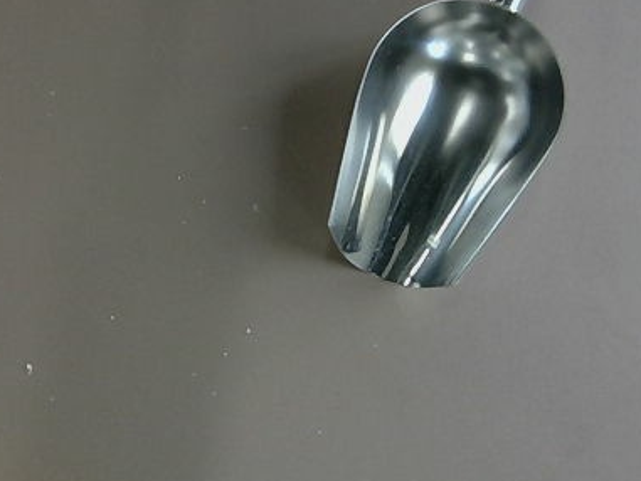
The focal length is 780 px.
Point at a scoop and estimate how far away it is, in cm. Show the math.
Location: (461, 93)
Opposite edges: (402, 18), (562, 93)
Size in pixels = √((562 - 402)² + (93 - 18)²) = 177 px
Physical size ≈ 8.6 cm
Depth = focal length · physical size / size in pixels = 780 · 8.6 / 177 = 37.9 cm
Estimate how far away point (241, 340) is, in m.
0.402
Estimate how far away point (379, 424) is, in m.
0.395
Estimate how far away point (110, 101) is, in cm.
42.1
